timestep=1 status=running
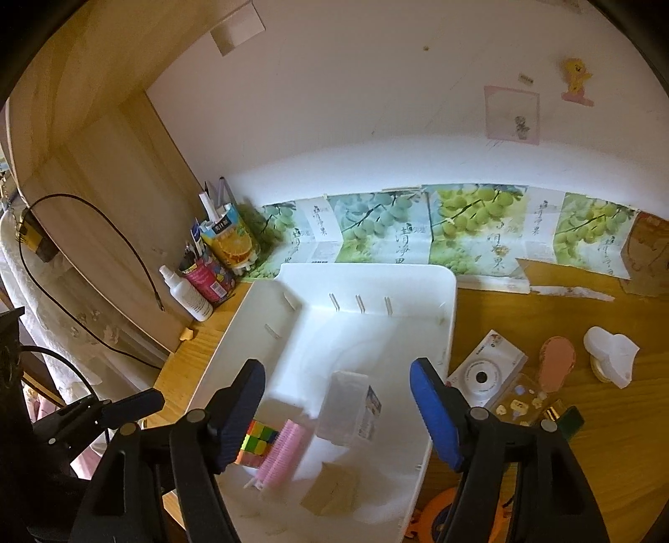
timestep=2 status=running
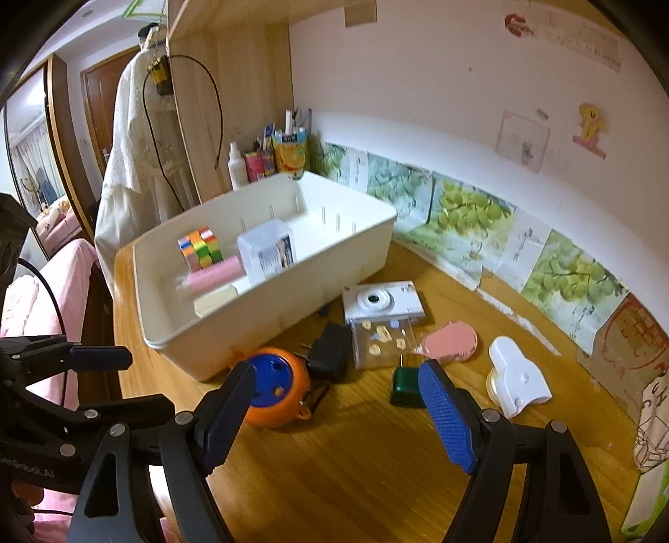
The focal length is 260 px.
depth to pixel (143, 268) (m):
0.29
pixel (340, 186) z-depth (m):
0.36
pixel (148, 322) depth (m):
0.21
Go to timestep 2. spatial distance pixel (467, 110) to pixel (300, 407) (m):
0.43
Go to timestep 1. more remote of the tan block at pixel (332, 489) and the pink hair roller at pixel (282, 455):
pink hair roller
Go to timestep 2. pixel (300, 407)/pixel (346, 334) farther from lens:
pixel (346, 334)
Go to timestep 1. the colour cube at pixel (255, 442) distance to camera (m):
0.23
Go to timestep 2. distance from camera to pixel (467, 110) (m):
0.27
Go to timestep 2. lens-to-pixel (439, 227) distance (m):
0.43
